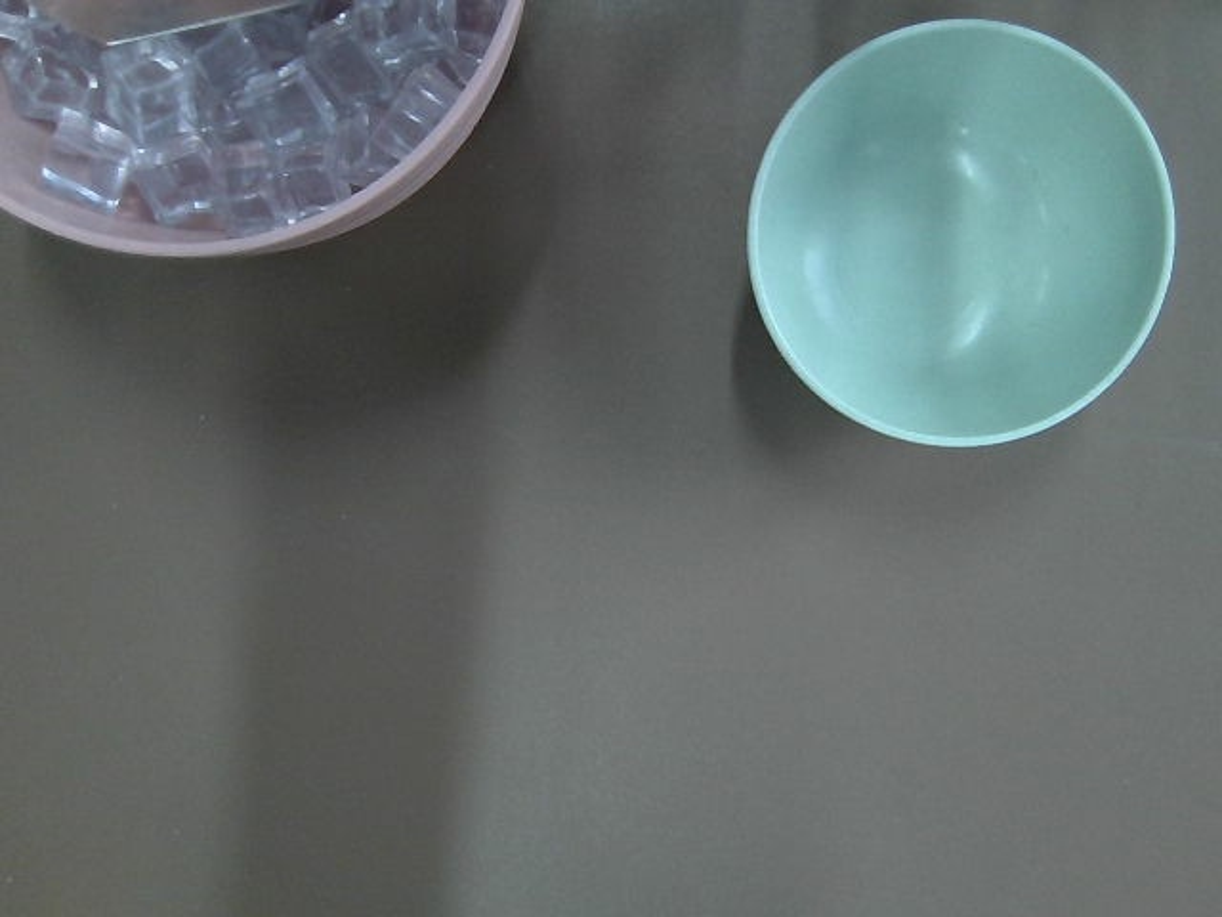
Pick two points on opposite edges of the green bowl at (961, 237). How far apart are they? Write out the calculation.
Physical span ≈ 13.7 cm
Edges: (749, 233), (1173, 233)
Apparent span = 1173 - 749 = 424 px
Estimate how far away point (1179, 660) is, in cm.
34.1
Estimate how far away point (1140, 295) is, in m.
0.29
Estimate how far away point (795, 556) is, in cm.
34.2
